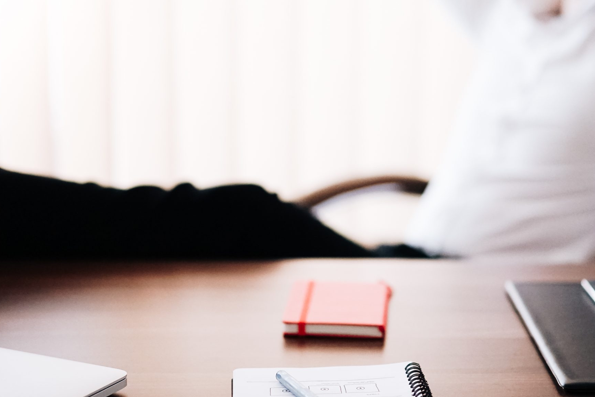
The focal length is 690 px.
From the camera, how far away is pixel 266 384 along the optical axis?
601 mm

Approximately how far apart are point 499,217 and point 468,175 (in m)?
0.12

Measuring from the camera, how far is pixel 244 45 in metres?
1.94

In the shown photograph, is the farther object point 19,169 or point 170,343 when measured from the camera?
point 19,169

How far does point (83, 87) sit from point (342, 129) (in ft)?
2.35

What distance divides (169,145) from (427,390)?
5.00ft

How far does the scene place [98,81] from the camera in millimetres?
1952

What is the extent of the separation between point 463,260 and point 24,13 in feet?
4.64

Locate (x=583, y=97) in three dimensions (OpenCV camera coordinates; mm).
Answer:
(527, -186, 1247)

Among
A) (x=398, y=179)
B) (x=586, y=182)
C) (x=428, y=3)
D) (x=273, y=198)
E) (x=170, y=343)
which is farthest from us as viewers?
(x=428, y=3)

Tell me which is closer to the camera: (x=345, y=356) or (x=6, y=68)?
(x=345, y=356)

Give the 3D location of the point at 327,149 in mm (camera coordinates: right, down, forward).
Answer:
(88, -141, 1996)

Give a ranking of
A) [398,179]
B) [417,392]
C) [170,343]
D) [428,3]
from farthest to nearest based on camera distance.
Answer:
[428,3], [398,179], [170,343], [417,392]

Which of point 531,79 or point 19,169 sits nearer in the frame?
point 531,79

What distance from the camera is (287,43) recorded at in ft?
6.32

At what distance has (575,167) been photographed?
1.24 metres

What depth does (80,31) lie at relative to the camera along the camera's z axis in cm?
192

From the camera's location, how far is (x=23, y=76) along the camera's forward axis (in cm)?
194

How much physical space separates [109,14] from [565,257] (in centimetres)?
135

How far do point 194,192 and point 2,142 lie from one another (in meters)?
1.26

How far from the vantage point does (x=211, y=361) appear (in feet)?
2.18

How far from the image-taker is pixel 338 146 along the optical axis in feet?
6.53

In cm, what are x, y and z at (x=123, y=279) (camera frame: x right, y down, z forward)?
(-22, 10, 89)
